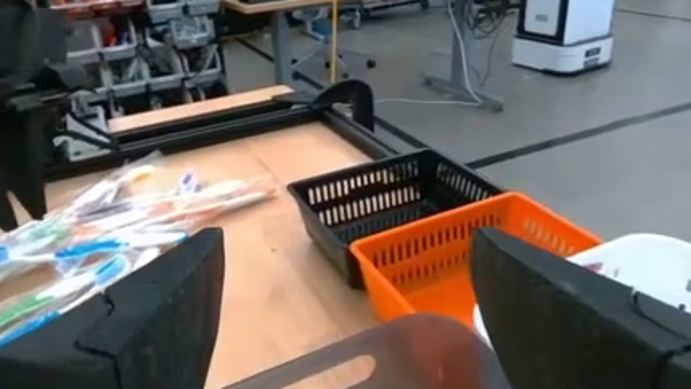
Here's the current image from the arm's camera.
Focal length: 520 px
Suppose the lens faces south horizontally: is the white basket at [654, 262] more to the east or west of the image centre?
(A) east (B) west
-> B
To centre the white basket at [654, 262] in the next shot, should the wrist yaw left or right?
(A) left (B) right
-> B
